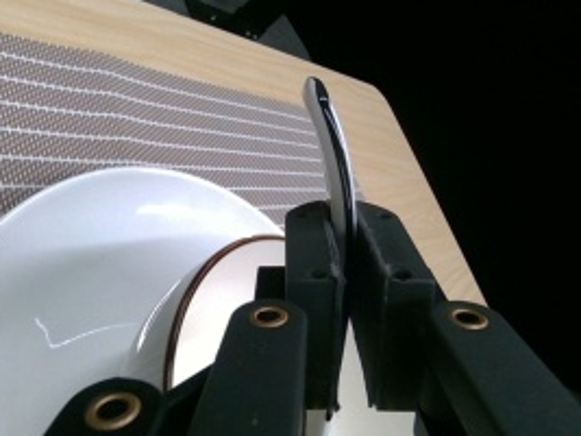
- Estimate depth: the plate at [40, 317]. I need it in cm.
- Estimated at 16.1 cm.
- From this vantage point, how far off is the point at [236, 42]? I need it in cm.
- It's about 35.3 cm away.
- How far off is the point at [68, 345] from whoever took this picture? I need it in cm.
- The point at [68, 345] sits about 16.5 cm away.
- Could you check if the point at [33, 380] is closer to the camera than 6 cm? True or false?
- False
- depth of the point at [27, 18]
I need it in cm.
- The point at [27, 18] sits about 21.8 cm away.
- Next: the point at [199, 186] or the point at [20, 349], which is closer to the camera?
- I'd say the point at [20, 349].
